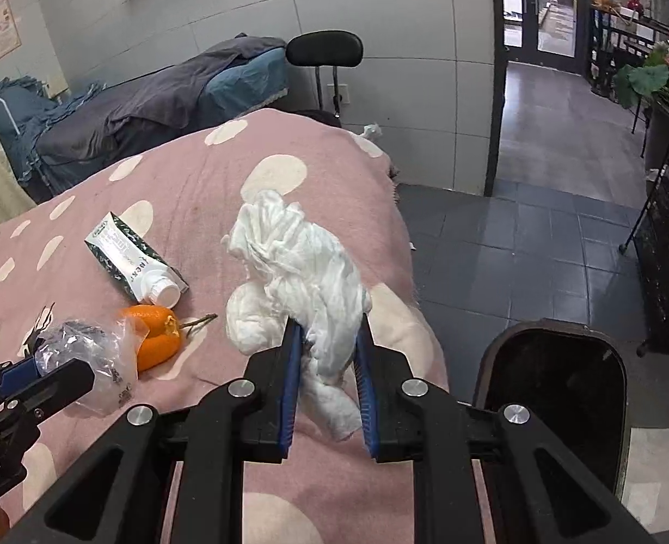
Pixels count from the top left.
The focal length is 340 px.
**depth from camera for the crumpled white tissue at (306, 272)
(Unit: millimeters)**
125 mm

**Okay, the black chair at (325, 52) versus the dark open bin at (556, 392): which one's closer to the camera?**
the dark open bin

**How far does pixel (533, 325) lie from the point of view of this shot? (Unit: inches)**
14.7 in

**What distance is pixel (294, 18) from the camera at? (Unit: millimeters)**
1043 mm

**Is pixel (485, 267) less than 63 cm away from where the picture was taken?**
nope

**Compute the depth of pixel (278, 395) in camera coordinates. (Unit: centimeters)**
8.3 cm

